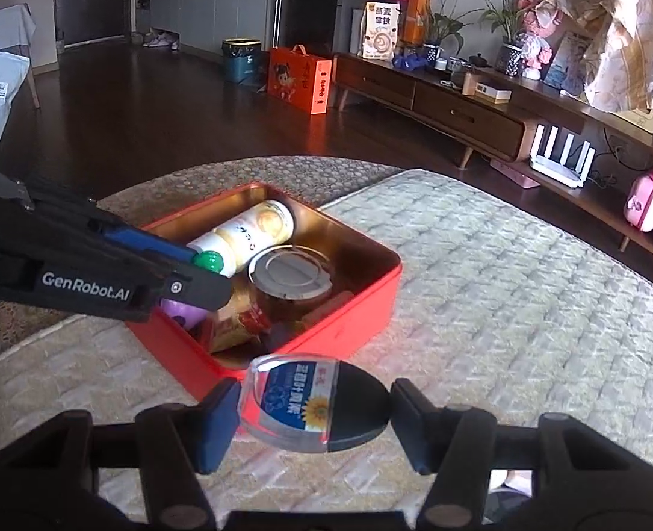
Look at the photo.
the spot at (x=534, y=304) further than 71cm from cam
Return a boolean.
False

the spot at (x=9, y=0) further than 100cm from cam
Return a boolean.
True

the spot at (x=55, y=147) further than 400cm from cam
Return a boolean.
False

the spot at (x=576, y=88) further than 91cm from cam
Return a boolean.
True

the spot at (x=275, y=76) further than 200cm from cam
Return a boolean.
True

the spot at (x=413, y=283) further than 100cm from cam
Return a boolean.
False

